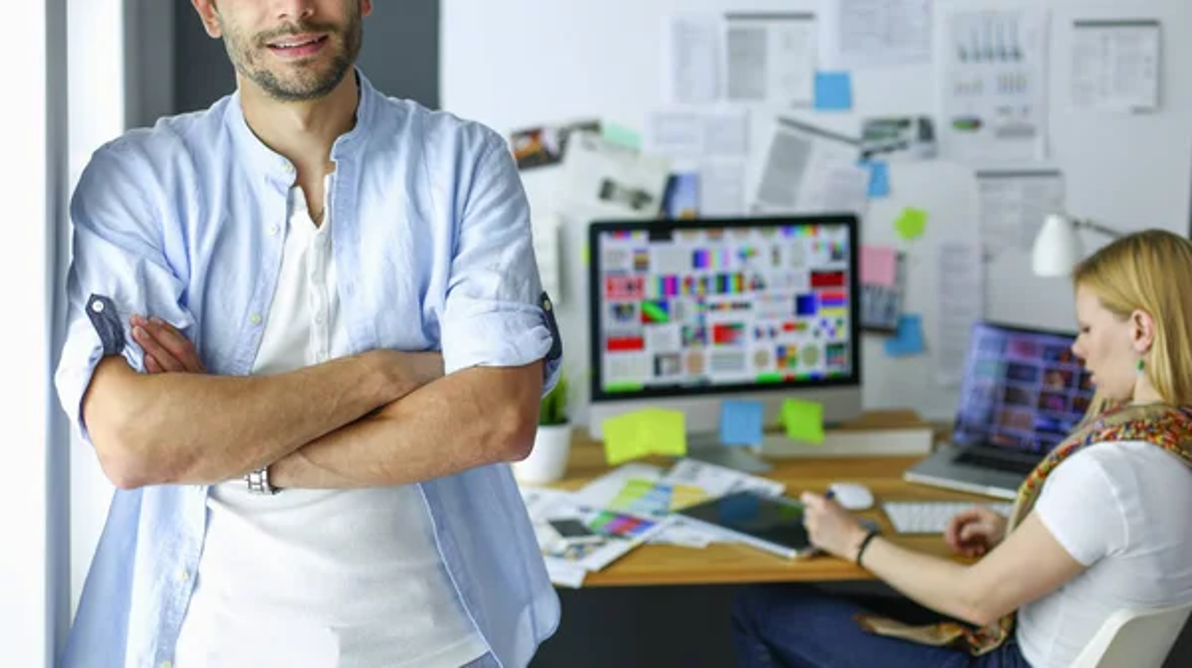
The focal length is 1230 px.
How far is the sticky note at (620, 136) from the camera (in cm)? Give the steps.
Opposite edges: (601, 129), (641, 141)
Physical size ≈ 9.4 cm
Size in the image = √((641 − 601)² + (141 − 129)²) = 42 px
Depth = focal length × physical size / size in the image = 1230 × 9.4 / 42 = 275.3 cm
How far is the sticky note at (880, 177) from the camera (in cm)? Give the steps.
Opposite edges: (878, 160), (879, 198)
Physical size ≈ 8.6 cm
Size in the image = √((879 − 878)² + (198 − 160)²) = 38 px
Depth = focal length × physical size / size in the image = 1230 × 8.6 / 38 = 278.4 cm
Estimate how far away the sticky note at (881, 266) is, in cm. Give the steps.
Opposite edges: (879, 246), (879, 286)
Physical size ≈ 9.2 cm
Size in the image = 286 − 246 = 40 px
Depth = focal length × physical size / size in the image = 1230 × 9.2 / 40 = 282.9 cm
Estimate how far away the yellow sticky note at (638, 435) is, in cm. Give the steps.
Opposite edges: (601, 439), (686, 428)
Physical size ≈ 16.9 cm
Size in the image = √((686 − 601)² + (439 − 428)²) = 86 px
Depth = focal length × physical size / size in the image = 1230 × 16.9 / 86 = 241.7 cm
